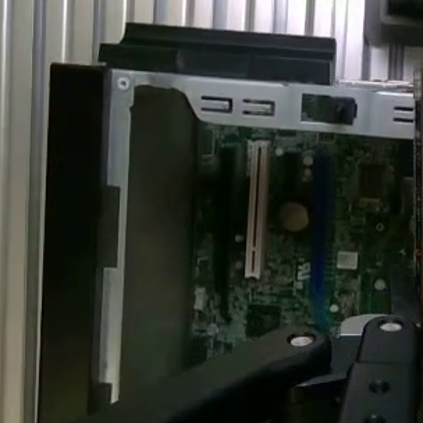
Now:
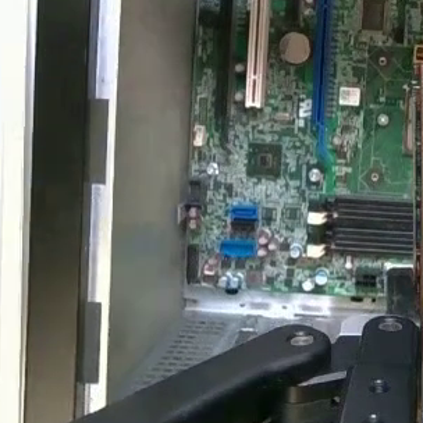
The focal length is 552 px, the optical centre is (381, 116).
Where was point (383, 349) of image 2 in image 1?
on the gripper
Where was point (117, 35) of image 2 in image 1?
[119, 318]
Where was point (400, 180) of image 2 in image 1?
hidden
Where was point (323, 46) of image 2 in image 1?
[321, 215]
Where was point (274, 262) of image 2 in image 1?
hidden
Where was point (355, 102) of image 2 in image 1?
[353, 266]
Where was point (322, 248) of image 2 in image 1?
hidden
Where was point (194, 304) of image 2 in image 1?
out of view
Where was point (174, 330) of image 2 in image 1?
out of view
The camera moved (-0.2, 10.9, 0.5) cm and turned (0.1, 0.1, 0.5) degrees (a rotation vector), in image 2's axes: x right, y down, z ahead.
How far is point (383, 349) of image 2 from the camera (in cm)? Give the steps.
In image 1: it moves with the camera, so can't triangulate
Depth: about 10.3 cm
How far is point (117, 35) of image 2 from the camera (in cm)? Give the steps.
In image 1: (119, 318)
Lens distortion: small
Corrected for the turn = (119, 318) rotated by (-0.1, -0.1, -0.5) degrees = (119, 322)
Disparity in y = 322 - 35 = 287 px
Pixels from centre = 322 - 116 = 206 px
Depth = (focal length * move down - pixels from centre * move ahead) / disparity = (552 * 10.9 - 206 * 0.5) / 287 = (6016.8 - 103) / 287 = 5913.8 / 287 = 20.6 cm
